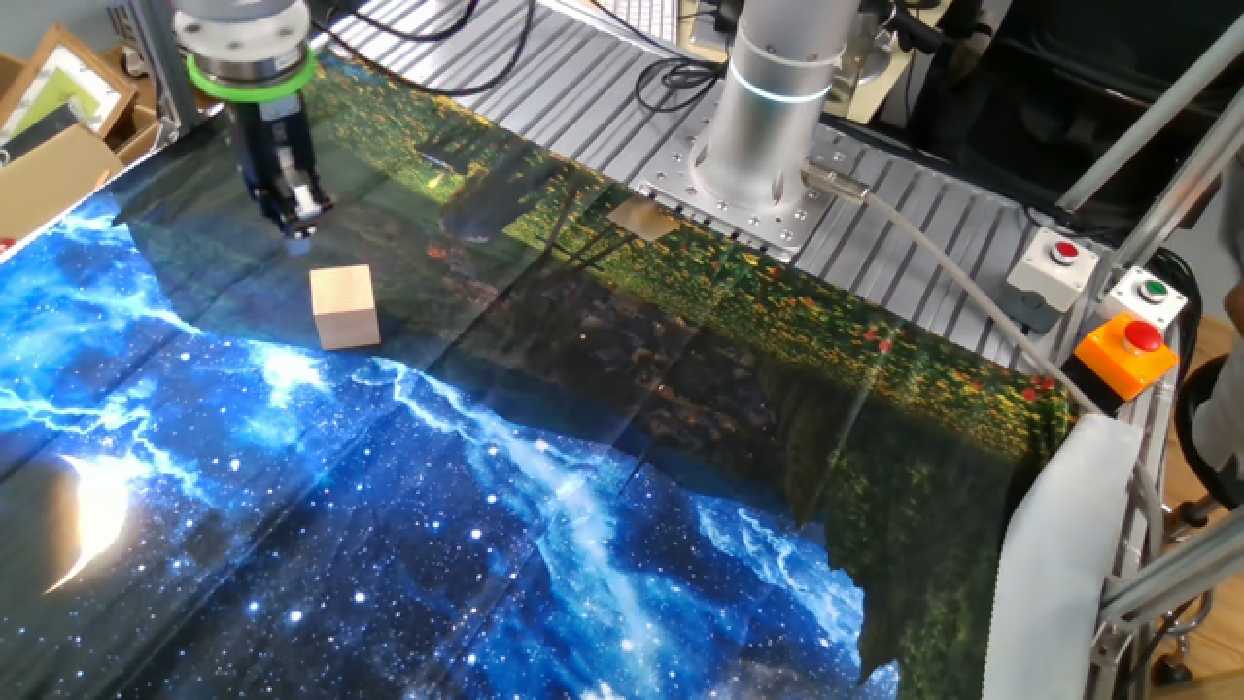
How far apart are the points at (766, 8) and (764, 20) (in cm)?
1.3
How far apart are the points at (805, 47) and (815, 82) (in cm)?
5.4
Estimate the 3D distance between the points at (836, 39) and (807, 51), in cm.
3.5
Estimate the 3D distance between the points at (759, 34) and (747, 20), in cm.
2.5
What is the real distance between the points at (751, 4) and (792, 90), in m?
0.104
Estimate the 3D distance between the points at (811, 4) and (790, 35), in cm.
4.1
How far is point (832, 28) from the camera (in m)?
0.948
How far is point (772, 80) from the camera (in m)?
1.001
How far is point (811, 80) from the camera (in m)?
0.999
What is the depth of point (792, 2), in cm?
92.8
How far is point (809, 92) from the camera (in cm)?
101.3
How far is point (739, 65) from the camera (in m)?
1.024
